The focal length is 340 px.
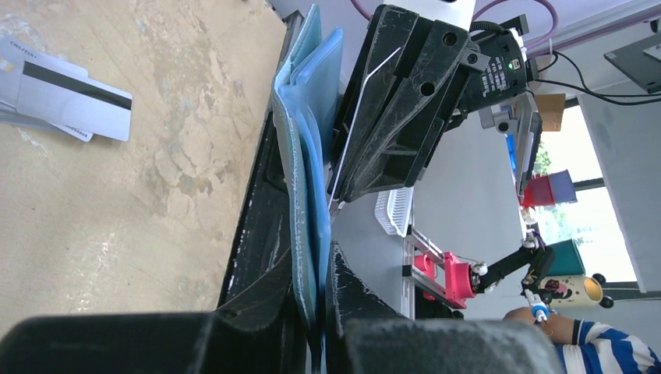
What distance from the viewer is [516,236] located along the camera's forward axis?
237.1 centimetres

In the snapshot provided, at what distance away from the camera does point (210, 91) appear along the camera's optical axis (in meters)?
0.462

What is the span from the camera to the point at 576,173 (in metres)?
2.591

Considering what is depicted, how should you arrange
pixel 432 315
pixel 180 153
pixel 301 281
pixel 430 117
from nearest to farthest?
pixel 301 281 < pixel 430 117 < pixel 180 153 < pixel 432 315

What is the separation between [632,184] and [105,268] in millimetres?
3084

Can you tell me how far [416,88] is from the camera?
18.7 centimetres

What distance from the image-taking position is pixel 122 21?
0.377 metres

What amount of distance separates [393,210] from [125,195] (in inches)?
22.82

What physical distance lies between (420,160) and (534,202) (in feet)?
9.019

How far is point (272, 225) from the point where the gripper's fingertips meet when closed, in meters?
0.364

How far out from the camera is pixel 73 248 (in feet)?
0.968

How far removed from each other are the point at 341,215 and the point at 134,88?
41.5cm

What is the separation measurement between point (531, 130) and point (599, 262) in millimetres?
2268

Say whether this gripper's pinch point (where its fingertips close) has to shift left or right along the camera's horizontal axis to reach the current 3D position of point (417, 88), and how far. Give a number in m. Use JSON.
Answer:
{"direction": "right", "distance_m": 0.054}

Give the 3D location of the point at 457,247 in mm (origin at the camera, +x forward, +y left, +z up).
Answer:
(2521, -922, -433)

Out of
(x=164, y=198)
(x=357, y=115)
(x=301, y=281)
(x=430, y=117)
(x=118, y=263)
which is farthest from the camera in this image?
(x=164, y=198)

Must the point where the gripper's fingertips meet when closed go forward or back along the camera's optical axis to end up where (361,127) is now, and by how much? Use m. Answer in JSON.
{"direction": "forward", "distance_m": 0.024}

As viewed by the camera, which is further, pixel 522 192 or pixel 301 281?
pixel 522 192

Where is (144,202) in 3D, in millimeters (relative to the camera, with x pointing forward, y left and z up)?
(357, 205, -14)

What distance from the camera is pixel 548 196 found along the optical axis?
2.475m

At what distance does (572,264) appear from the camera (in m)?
2.211

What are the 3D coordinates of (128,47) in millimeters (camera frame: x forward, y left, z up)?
(375, 235, 161)

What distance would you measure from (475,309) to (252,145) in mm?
2146

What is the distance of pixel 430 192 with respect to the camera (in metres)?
2.795

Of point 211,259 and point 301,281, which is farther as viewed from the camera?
point 211,259

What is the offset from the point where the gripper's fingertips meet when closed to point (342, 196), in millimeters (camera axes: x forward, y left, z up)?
(10, -11, 21)

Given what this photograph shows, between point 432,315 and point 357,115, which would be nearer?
point 357,115
